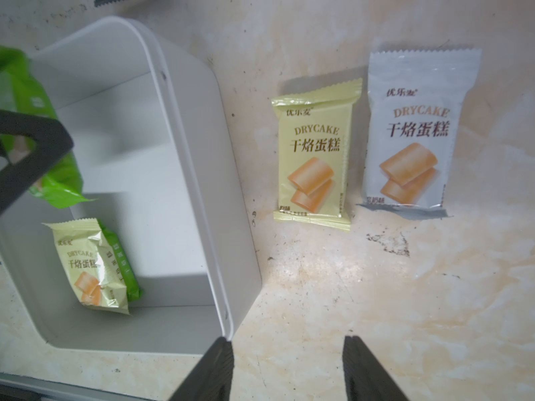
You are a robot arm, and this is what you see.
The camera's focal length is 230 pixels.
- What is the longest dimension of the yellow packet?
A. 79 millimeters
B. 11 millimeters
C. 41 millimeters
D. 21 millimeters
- A. 79 millimeters
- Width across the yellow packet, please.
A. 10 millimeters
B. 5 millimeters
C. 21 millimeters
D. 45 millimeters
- D. 45 millimeters
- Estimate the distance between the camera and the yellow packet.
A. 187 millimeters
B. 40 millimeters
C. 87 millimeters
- A. 187 millimeters
